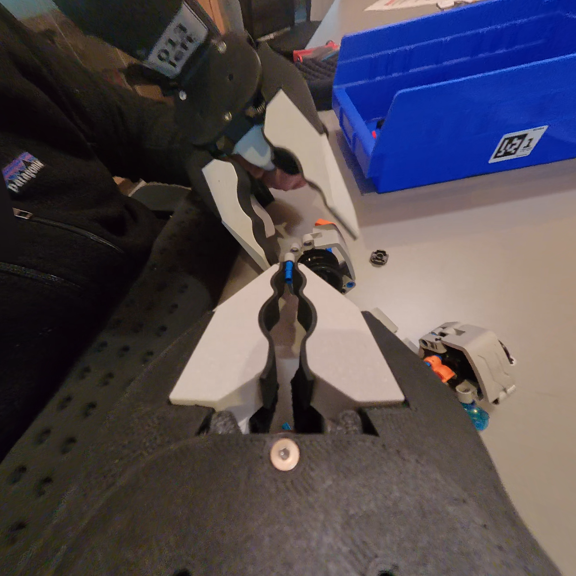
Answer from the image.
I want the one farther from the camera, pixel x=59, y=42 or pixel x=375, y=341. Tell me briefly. pixel x=59, y=42
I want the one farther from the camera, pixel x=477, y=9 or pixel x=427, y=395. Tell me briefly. pixel x=477, y=9
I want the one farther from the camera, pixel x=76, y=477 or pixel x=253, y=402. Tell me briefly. pixel x=76, y=477
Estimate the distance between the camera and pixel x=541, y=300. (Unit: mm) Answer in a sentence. It's 185 millimeters away.
